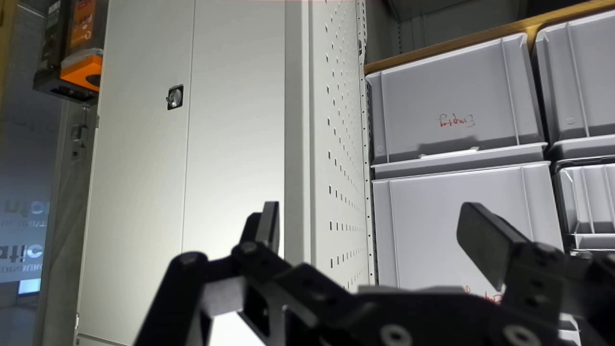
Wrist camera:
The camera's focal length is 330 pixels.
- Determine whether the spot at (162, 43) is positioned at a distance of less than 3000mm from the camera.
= yep
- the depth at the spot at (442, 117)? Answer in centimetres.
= 82.7
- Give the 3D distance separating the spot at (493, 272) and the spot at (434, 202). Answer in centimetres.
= 72.0
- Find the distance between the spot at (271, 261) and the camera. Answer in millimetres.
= 110
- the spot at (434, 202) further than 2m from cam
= nope
